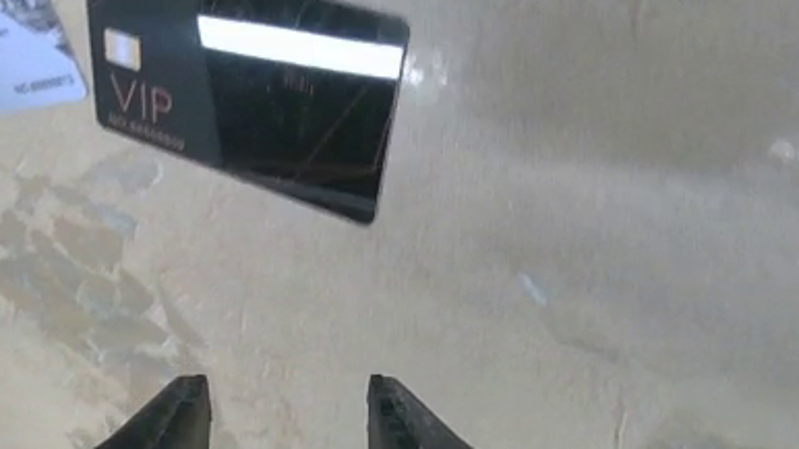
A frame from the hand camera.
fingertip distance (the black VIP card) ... 8.1 centimeters
